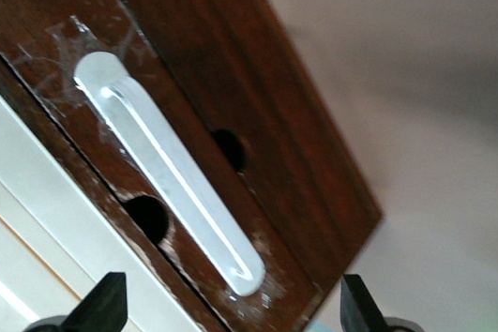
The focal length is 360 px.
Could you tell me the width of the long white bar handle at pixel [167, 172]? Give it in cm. 3.5 cm
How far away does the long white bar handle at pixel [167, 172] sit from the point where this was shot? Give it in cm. 25.8 cm
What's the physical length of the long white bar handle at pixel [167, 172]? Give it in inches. 8.4 in
